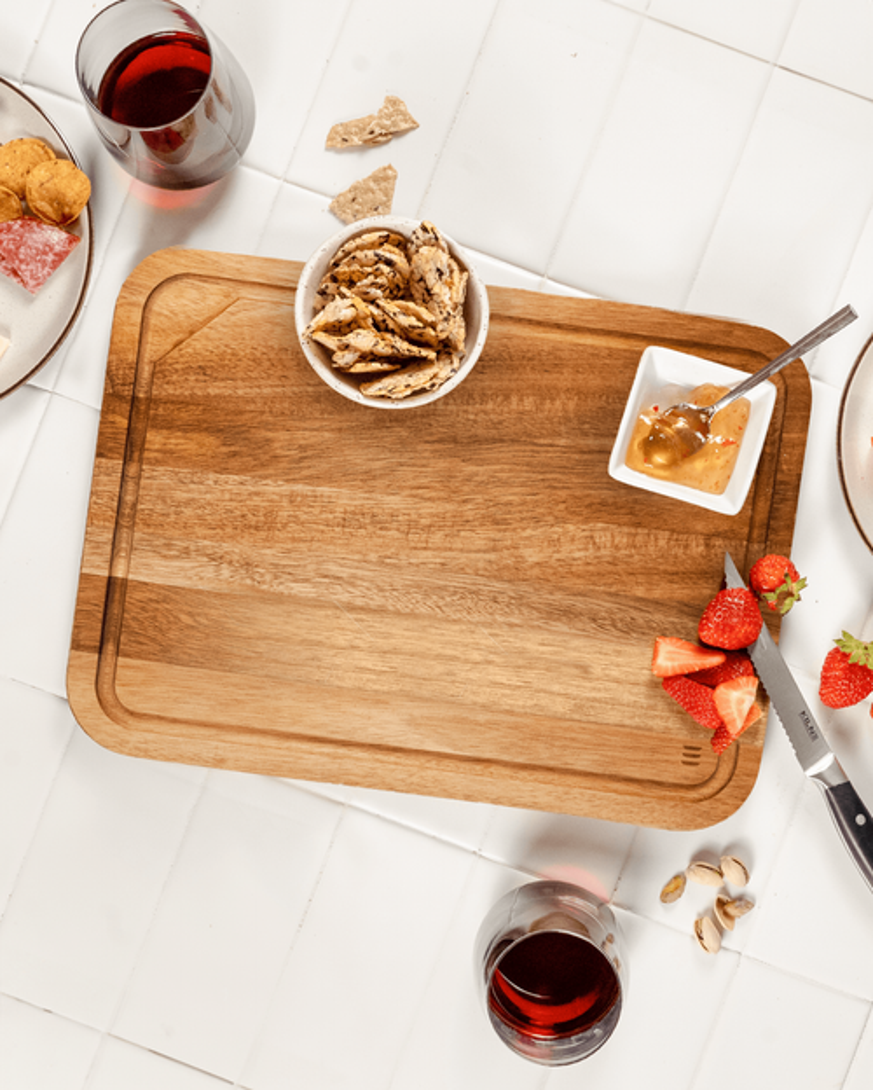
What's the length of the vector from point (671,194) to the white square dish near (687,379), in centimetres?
15.0 cm
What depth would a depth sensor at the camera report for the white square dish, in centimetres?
62.5 cm
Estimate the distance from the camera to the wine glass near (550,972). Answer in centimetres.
67.1 cm
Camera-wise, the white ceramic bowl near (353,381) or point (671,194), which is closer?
the white ceramic bowl near (353,381)
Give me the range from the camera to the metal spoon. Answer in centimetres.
62.4 cm
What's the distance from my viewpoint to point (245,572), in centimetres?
64.9 cm
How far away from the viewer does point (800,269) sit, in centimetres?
70.4 cm
